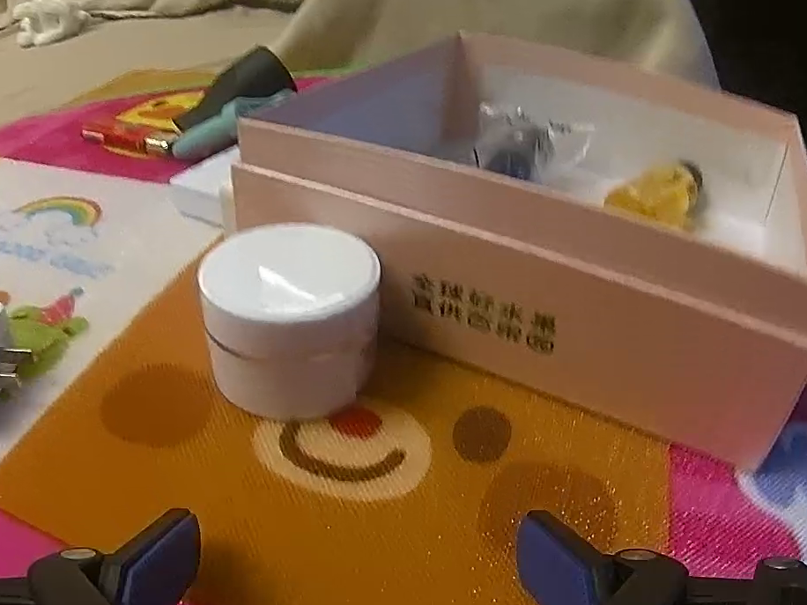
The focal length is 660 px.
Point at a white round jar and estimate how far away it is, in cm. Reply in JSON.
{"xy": [290, 298], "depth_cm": 17.9}
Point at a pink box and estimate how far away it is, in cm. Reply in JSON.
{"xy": [686, 337], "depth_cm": 17.0}
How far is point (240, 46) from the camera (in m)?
0.824
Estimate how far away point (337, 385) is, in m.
0.194
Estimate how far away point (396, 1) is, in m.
0.449
